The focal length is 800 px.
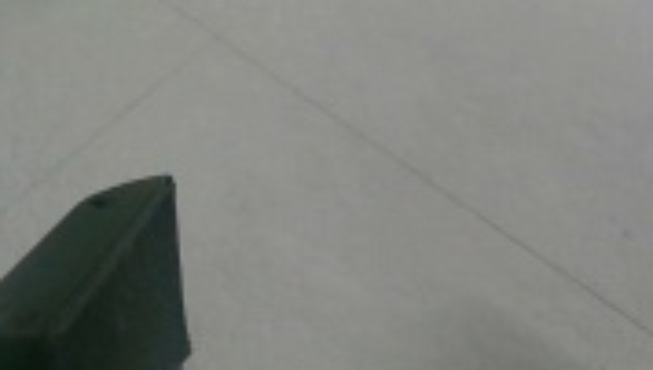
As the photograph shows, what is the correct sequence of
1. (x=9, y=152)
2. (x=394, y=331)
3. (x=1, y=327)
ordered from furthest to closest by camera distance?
(x=9, y=152), (x=394, y=331), (x=1, y=327)

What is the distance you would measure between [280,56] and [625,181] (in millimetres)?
75

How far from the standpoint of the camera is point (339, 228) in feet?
0.489

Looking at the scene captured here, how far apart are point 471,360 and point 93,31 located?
10.7 centimetres

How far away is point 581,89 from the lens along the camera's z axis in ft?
0.538

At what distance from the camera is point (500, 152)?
6.16 inches

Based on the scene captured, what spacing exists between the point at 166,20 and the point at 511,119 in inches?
3.06

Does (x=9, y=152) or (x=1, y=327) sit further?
(x=9, y=152)

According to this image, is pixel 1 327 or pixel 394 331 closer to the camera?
pixel 1 327

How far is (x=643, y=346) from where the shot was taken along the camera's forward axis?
0.443 feet

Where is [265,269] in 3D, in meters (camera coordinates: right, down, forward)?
(-0.011, 0.015, 0.145)

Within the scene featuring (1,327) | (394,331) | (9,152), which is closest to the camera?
(1,327)

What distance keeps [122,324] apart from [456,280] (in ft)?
0.248

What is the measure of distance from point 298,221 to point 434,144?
0.032 m

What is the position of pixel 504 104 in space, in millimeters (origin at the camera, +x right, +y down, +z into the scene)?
(37, -17, 162)

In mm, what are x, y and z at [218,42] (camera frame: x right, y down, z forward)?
(-23, -31, 173)

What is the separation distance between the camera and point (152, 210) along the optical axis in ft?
0.296

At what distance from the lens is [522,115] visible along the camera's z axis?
16.1cm

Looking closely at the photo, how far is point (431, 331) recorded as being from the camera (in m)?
0.138

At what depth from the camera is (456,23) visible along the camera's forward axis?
17.4 cm

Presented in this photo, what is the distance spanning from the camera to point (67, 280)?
74 mm

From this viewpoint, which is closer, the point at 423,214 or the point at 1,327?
the point at 1,327
